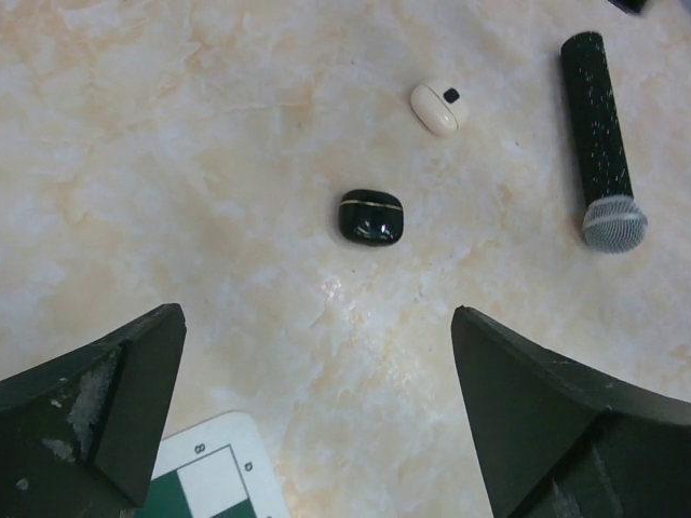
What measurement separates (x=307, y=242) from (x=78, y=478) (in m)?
0.288

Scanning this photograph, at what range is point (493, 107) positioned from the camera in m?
0.469

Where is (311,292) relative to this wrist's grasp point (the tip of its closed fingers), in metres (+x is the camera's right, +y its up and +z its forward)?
(-0.016, -0.007, 0.208)

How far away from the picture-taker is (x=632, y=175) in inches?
20.29

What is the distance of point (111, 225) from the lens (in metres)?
0.317

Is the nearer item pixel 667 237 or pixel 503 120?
pixel 503 120

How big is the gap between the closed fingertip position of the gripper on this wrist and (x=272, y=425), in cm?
20.5

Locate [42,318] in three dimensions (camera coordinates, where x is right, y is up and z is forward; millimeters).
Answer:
(-196, -39, 288)

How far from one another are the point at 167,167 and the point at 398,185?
0.191 m

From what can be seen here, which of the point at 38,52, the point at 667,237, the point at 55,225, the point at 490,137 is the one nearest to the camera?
the point at 55,225

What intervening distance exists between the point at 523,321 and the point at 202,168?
0.986 feet

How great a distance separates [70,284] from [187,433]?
12.6 centimetres

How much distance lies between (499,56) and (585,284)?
245 millimetres

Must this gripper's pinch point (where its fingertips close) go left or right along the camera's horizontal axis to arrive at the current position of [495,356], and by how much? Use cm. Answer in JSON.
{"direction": "right", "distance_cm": 4.6}

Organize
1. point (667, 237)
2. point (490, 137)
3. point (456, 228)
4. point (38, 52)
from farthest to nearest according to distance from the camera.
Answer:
point (667, 237), point (490, 137), point (456, 228), point (38, 52)

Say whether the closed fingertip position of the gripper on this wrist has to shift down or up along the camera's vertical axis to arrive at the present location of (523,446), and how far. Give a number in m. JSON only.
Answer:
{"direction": "down", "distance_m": 0.020}

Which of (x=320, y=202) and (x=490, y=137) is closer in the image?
(x=320, y=202)

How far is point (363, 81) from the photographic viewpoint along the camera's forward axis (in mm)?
421

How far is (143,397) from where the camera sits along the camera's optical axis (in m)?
0.113

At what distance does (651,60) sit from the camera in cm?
57.6

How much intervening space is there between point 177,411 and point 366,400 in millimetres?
137

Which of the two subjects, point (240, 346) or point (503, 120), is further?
point (503, 120)

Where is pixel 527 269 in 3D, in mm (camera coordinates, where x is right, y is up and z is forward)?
(165, -9, 436)

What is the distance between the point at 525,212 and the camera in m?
0.451

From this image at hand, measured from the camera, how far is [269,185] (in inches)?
14.40

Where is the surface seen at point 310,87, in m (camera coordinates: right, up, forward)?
(-0.031, 0.147, 0.400)

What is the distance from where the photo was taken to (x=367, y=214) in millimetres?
364
